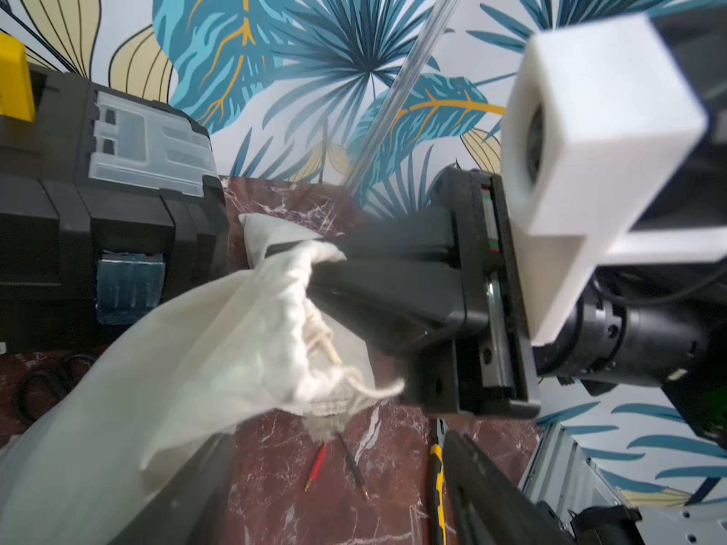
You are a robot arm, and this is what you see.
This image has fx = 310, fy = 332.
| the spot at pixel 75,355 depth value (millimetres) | 278 |
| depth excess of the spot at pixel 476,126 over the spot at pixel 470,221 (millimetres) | 555 |
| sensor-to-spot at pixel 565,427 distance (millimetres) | 678 |
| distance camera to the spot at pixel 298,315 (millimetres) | 83 |
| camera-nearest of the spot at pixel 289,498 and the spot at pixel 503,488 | spot at pixel 503,488 |
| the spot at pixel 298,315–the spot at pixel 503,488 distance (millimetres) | 61 |
